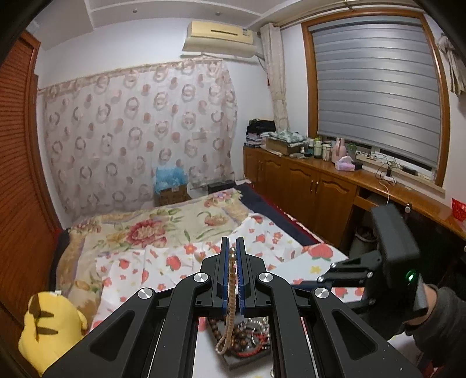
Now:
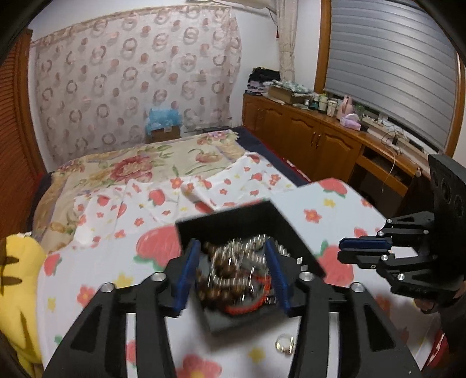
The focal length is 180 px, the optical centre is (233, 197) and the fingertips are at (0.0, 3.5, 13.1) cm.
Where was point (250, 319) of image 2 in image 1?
[253, 359]
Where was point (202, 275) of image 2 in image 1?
[221, 334]
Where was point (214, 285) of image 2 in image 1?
[229, 340]
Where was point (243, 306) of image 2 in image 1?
[248, 352]
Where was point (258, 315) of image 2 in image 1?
[258, 356]
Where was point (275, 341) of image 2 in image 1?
[270, 371]
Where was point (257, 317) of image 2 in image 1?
[257, 357]
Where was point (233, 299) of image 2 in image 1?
[241, 348]
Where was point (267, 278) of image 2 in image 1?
[263, 335]
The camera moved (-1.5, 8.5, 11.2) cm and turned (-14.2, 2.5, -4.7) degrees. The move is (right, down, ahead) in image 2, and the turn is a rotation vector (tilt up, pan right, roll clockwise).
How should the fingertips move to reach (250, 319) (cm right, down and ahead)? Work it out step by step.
Match in image 1: (253, 359)
Lens distortion: too large to triangulate
Depth ≈ 12.5 cm
Right of the camera ≈ 1.5 cm
Down from the camera ≈ 10.3 cm
From the fingertips = (right, down, depth) - fingertips = (1.5, 10.3, 12.5) - (0.0, 3.5, 13.1) = (1.5, 6.8, -0.6) cm
Between the fingers? no
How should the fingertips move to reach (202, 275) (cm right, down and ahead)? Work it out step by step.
Match in image 1: (221, 334)
Lens distortion: too large to triangulate
Depth ≈ 19.0 cm
Right of the camera ≈ -3.5 cm
Down from the camera ≈ 8.9 cm
From the fingertips = (right, down, depth) - fingertips = (-3.5, 8.9, 19.0) - (0.0, 3.5, 13.1) = (-3.5, 5.4, 5.9) cm
Between the fingers? no
